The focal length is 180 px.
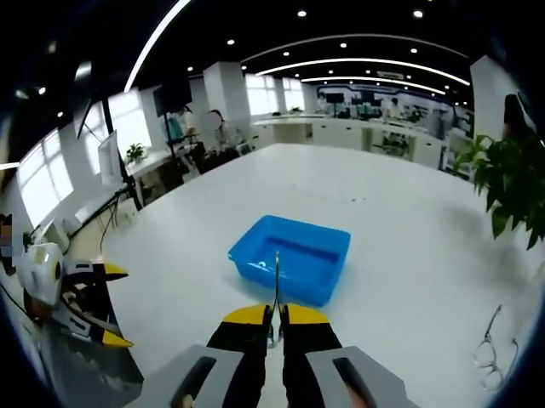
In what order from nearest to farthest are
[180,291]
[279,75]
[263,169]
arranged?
[180,291], [263,169], [279,75]

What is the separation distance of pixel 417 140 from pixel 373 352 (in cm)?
252.3

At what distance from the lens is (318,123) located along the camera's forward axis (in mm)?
2383

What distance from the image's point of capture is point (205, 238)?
0.392 meters

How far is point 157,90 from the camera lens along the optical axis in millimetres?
1202

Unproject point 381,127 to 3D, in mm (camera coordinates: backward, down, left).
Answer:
(-1993, -1295, -1527)

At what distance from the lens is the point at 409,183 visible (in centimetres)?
50.9

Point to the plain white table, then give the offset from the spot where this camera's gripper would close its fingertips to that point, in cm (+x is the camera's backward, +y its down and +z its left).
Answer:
[383,212], offset (-26.6, -7.4, -26.8)

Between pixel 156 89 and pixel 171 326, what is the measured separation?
2.137 m

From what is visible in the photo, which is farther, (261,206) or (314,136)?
(314,136)

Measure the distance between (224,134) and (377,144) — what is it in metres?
3.360

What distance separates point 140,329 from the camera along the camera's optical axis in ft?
0.648

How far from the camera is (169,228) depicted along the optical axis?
446mm

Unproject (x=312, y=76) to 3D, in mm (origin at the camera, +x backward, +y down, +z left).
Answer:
(-4696, -4917, -1323)

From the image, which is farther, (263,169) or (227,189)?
(263,169)

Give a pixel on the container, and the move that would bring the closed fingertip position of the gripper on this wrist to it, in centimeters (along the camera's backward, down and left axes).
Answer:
[317,289], offset (-8.2, 2.8, -4.9)

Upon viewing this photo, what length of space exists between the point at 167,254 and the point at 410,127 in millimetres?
4851

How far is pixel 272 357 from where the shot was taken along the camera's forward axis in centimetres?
17.6

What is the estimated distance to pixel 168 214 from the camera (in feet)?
1.681
